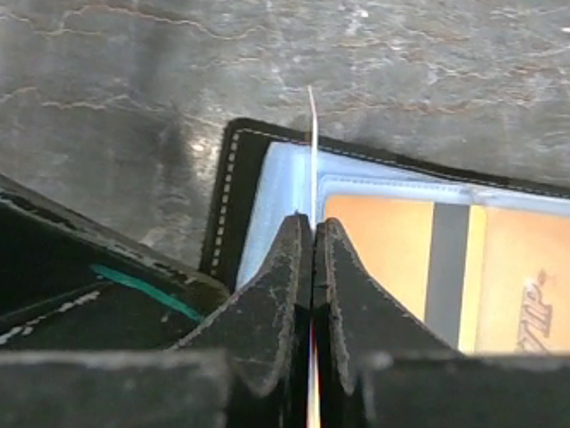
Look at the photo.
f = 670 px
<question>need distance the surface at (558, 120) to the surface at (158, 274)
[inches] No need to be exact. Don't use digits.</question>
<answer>Six inches.</answer>
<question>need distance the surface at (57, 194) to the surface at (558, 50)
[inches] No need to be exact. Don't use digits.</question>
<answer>Seven inches.</answer>
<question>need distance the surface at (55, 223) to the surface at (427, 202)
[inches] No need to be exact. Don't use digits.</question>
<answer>Five inches.</answer>
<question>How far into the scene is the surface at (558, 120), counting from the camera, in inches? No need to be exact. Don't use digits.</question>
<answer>Nine inches.</answer>
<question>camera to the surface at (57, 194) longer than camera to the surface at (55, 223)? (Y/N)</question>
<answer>Y.</answer>
